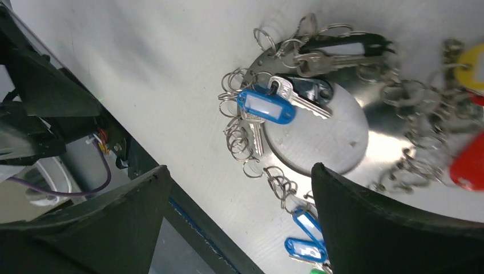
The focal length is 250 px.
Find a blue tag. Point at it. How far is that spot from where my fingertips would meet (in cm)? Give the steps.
Where the fingertips would meet: at (240, 168), depth ≈ 14.9 cm
Blue tag: at (267, 107), depth ≈ 19.8 cm
Forward = object depth − fingertip depth = 19.8 − 14.9 = 4.9 cm
Right of the fingertips ≈ 2.2 cm
Down from the fingertips ≈ -4.4 cm
Total distance = √(forward² + right² + down²) = √(4.9² + 2.2² + (-4.4)²) = 6.9 cm
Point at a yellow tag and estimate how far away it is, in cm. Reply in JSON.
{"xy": [469, 75], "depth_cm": 12.4}
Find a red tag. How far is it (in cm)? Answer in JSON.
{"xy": [468, 165], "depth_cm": 13.9}
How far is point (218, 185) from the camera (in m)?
0.303
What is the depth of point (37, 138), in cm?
35.2
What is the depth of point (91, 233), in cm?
7.0
